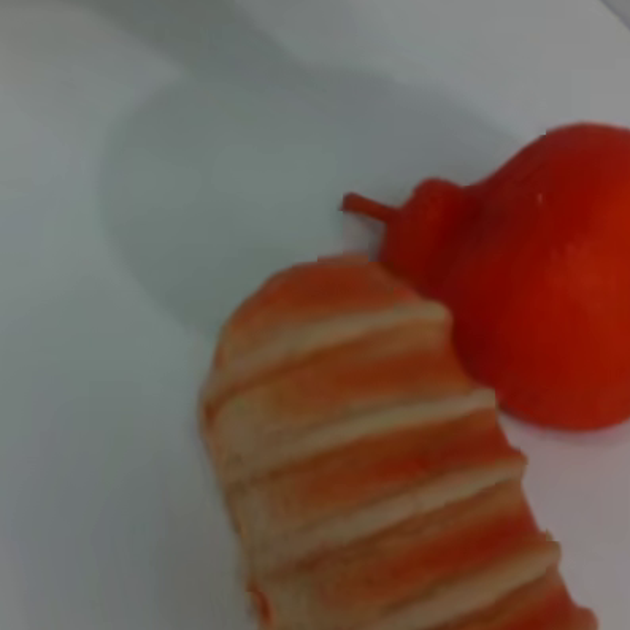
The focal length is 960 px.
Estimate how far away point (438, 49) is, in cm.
35.0
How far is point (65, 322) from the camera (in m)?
0.23
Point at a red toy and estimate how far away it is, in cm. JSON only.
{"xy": [573, 281], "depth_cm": 21.3}
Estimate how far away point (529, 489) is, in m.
0.23
